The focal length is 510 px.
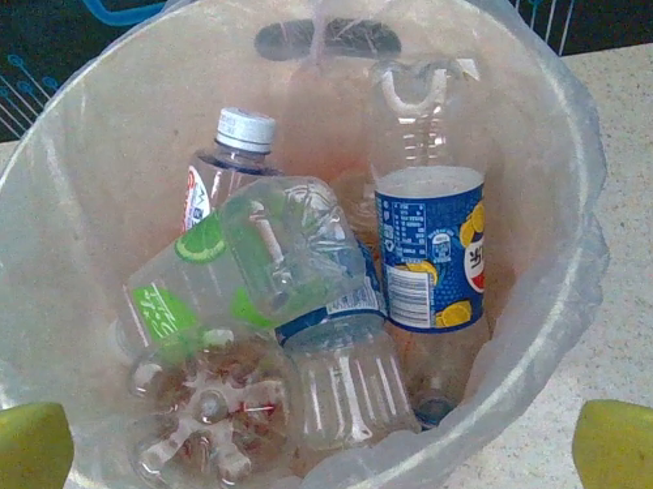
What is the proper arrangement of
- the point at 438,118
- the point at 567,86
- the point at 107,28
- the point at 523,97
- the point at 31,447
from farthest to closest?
the point at 107,28 → the point at 438,118 → the point at 523,97 → the point at 567,86 → the point at 31,447

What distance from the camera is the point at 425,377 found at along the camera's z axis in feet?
0.969

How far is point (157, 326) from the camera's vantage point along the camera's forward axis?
0.236 meters

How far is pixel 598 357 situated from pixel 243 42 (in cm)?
37.5

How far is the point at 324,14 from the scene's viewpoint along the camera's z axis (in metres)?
0.277

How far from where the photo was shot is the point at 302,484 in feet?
0.520

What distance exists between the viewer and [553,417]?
1.369 ft

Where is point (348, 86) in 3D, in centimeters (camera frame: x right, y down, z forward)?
(1.4, -10.0, 32.4)

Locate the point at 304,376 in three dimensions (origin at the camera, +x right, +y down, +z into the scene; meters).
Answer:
(-0.011, 0.064, 0.251)

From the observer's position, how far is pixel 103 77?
0.275m

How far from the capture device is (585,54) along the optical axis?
58.3cm

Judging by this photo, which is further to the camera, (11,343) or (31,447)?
(11,343)

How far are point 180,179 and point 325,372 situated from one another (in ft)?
0.586

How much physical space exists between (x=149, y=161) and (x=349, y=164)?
0.147 metres

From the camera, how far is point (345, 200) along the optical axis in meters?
0.371

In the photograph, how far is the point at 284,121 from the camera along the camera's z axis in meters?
0.351

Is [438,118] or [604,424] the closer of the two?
[604,424]

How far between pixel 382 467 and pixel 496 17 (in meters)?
0.191

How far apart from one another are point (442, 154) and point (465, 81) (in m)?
0.037

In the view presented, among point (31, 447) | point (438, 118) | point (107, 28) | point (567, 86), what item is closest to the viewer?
point (31, 447)

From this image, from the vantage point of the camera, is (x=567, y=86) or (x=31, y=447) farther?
(x=567, y=86)

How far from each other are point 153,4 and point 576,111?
1.578 ft

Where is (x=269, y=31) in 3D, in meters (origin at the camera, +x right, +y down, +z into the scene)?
(-0.033, -0.124, 0.294)
